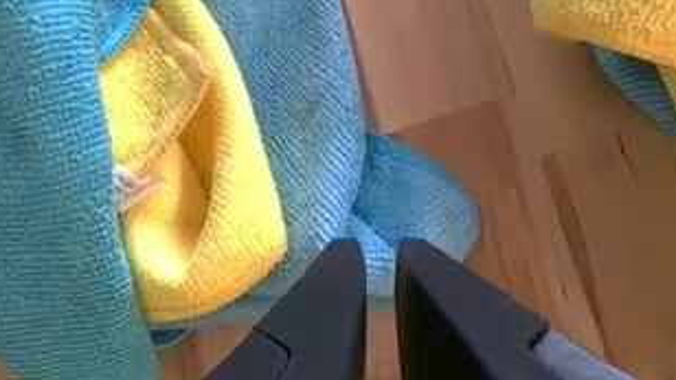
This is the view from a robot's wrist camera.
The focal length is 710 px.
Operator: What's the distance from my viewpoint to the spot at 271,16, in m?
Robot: Its depth is about 0.231 m.
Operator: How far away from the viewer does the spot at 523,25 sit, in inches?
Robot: It's about 8.9 in away.
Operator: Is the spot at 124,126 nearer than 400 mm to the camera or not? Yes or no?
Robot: yes
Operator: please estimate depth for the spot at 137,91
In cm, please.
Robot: I'd say 20.6 cm.
